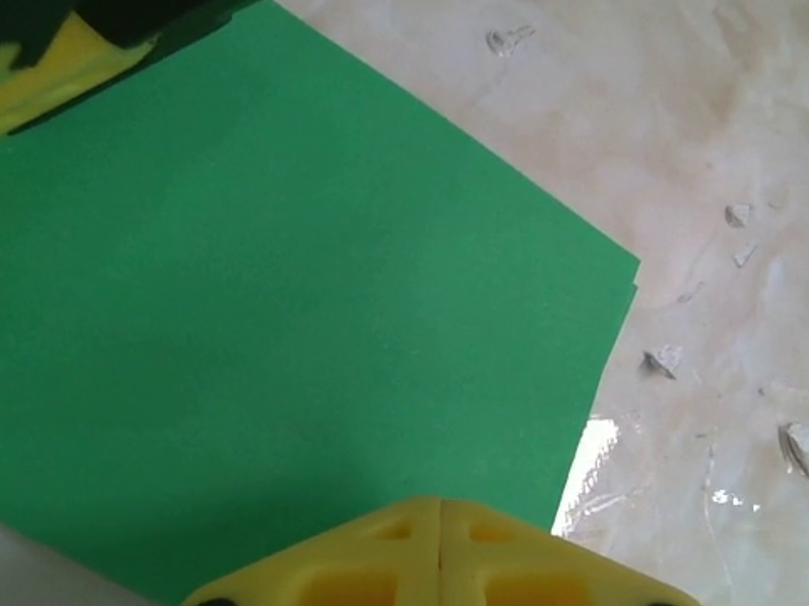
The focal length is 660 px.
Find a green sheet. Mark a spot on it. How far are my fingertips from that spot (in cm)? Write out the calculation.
Where the fingertips would meet: at (442, 533), depth ≈ 9.4 cm
Green sheet: at (239, 307), depth ≈ 10.9 cm
Ahead = object depth − fingertip depth = 10.9 − 9.4 = 1.5 cm
Right of the fingertips ≈ -3.3 cm
Down from the fingertips ≈ -3.2 cm
Distance = √(ahead² + right² + down²) = √(1.5² + (-3.3)² + (-3.2)²) = 4.8 cm
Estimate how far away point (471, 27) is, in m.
0.14
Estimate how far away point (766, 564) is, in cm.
13.9
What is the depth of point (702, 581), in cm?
13.1
